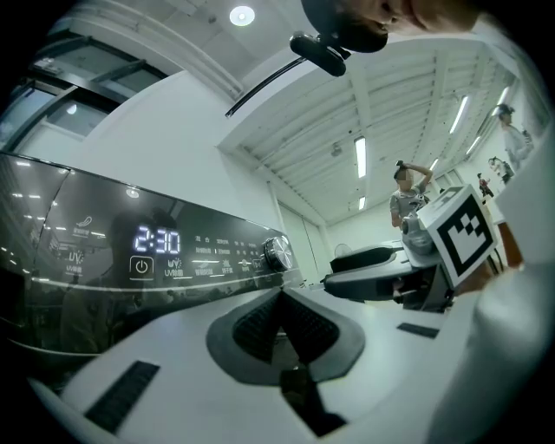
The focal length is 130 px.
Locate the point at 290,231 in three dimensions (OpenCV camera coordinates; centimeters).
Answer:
(23.5, 22.4, 274.3)

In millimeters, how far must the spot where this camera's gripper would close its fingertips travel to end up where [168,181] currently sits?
1126

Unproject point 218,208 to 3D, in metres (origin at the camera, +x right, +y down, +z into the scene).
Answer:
(-0.554, -0.117, 1.130)

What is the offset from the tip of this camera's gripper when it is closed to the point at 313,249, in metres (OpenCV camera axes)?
(0.958, 0.730, 3.446)

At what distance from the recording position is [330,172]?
111.45 inches

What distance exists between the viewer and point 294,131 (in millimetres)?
1771

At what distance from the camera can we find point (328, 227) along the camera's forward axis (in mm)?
5402

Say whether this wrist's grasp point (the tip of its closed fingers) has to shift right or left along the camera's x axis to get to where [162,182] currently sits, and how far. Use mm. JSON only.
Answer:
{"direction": "left", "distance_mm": 847}

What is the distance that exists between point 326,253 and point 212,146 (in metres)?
4.525

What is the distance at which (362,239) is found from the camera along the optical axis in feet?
15.043

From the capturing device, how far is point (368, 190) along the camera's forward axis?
12.890ft

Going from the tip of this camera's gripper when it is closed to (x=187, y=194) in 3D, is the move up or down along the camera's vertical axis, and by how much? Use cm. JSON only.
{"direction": "up", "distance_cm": 26.4}

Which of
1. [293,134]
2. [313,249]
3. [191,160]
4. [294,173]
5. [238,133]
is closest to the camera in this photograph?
[191,160]

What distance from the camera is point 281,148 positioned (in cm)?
200.7

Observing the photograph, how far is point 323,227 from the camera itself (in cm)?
486.2

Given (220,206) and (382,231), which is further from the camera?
(382,231)

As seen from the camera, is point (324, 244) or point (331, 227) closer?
point (324, 244)

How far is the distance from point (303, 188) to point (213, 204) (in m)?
2.520

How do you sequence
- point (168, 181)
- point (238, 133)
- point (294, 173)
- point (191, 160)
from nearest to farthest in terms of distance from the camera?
point (168, 181)
point (191, 160)
point (238, 133)
point (294, 173)

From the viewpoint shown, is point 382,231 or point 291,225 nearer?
point 291,225

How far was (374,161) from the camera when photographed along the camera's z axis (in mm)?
2702

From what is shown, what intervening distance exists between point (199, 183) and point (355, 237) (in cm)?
535.7

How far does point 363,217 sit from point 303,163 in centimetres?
391.7

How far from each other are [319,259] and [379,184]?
325.0 centimetres

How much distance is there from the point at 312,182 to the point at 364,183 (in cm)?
187.1

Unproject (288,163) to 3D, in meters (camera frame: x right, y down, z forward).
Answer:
(0.179, -1.100, 2.362)

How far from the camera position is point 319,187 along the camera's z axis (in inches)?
131.52
